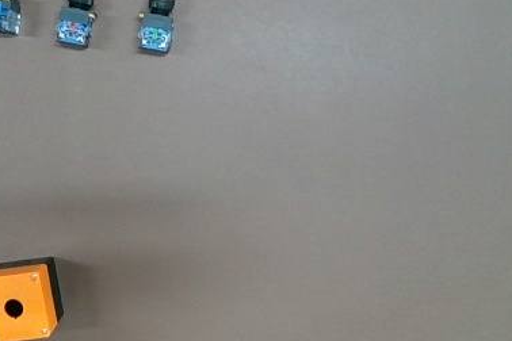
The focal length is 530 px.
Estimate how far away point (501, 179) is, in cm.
61.9
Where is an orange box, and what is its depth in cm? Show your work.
Pixel: (19, 292)
Opposite edges: (14, 262), (27, 338)
Size in the image = √((27 - 14)² + (338 - 262)²) = 77 px
Actual size ≈ 8.9 cm
Distance from the camera = focal length × actual size / size in the image = 530 × 8.9 / 77 = 61.3 cm
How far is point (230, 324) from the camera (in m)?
0.653
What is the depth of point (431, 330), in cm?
64.6
